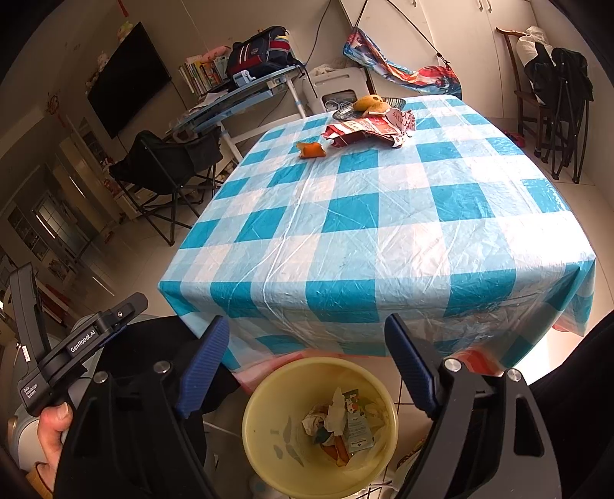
1. Is the point at (139, 95) further away from the camera than the point at (495, 163)?
A. Yes
B. No
A.
2. How far does the point at (492, 370) lie from the point of view of this shot?
A. 35.6 cm
B. 22.3 cm
B.
3. I'd like the distance from the camera to the point at (359, 136).
A. 22.4 cm
B. 33.1 cm
B.
4. Which one is closer up, the point at (495, 271) or the point at (417, 438)?
A. the point at (417, 438)
B. the point at (495, 271)
B.
5. What's the z-distance of the point at (280, 164) from the camera?
A. 26.2 cm
B. 37.6 cm
B.
6. The point at (495, 271) is how far from the point at (280, 164)?
A. 74.4 cm
B. 34.7 cm
C. 342.4 cm
D. 159.7 cm
B.
7. how far apart the point at (492, 370) and the point at (417, 438)
A. 49.4 cm
B. 26.8 cm
C. 91.3 cm
D. 168.6 cm
B.
